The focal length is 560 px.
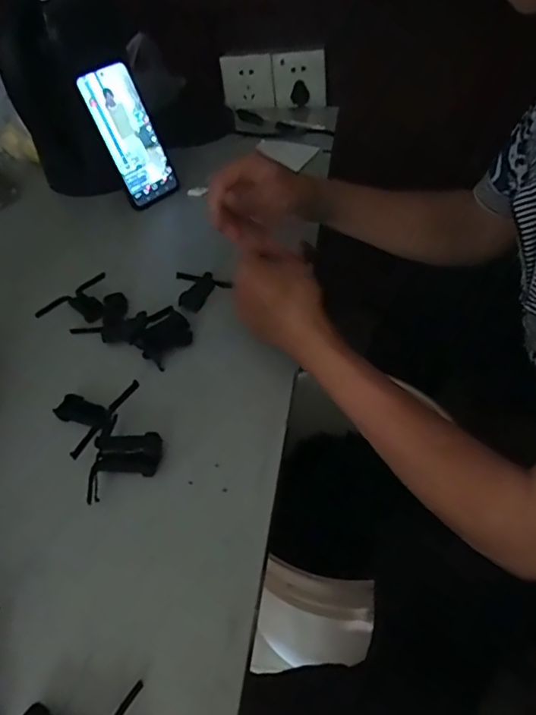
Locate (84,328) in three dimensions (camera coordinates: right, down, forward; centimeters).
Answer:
(-18.1, -2.9, 55.2)

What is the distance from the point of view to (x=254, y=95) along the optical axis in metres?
0.982

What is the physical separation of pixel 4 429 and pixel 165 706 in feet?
0.847

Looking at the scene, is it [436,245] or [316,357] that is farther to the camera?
[436,245]

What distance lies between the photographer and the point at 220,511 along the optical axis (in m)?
0.398

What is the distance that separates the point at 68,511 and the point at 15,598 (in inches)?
2.56

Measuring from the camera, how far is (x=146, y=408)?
1.535 feet

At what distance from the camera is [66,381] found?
492 mm

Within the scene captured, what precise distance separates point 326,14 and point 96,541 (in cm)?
90.1

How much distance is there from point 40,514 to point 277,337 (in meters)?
0.222

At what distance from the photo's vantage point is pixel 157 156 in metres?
0.732

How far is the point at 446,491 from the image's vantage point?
0.381 meters

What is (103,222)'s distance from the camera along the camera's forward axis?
2.576 feet

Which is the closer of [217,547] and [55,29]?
[217,547]

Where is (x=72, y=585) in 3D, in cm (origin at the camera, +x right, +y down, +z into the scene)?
(-12.8, 15.0, 36.7)

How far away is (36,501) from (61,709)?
0.482 feet

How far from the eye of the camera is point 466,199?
23.07 inches

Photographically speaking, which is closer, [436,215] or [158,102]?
[436,215]

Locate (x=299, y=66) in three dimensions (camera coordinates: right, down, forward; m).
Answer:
(0.053, -0.487, 0.935)

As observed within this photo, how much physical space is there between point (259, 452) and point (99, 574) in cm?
13.9

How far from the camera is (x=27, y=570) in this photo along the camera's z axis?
373 mm

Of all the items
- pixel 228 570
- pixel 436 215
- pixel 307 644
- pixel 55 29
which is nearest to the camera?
pixel 228 570

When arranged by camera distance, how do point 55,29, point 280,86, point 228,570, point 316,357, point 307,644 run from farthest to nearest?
point 280,86, point 307,644, point 55,29, point 316,357, point 228,570
